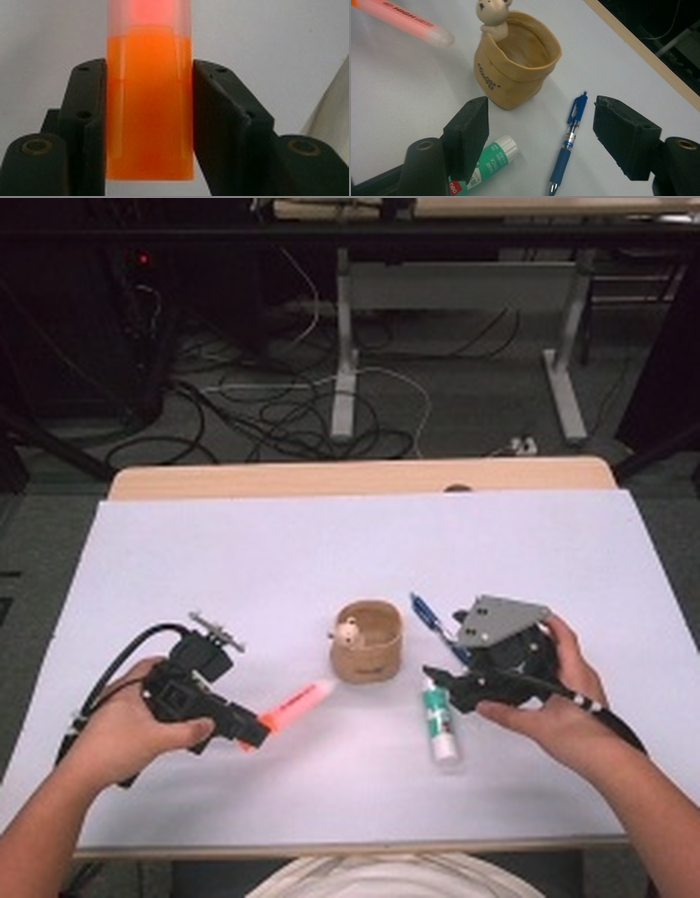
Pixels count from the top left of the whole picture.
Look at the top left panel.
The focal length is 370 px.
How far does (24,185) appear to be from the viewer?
5.8 centimetres

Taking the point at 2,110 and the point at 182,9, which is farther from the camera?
the point at 2,110

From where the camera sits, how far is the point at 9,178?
0.059 m

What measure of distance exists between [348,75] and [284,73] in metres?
0.059

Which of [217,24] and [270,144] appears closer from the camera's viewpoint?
[270,144]

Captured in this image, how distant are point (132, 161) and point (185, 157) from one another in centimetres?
1.3

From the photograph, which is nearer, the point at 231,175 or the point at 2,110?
the point at 231,175

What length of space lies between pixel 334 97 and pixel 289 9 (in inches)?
2.56

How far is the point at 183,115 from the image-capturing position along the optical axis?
3.66 inches

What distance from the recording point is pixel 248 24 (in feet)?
0.642

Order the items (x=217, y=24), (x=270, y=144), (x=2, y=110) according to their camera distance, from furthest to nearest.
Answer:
(x=217, y=24) > (x=2, y=110) > (x=270, y=144)

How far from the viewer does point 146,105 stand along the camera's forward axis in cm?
9.1

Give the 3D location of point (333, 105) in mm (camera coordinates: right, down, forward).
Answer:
(94, 4, 237)

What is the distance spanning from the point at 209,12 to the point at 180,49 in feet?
0.319

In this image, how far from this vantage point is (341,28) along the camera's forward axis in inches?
9.10

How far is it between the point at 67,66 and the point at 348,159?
0.172 meters

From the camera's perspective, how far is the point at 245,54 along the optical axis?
193 mm

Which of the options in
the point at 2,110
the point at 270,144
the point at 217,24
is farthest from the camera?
the point at 217,24

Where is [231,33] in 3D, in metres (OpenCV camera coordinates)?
(0.028, -0.033, 0.190)

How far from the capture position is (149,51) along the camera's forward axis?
91mm

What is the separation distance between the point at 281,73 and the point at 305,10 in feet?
0.135

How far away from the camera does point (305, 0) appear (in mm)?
217

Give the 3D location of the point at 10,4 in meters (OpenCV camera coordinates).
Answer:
(-0.064, -0.037, 0.137)
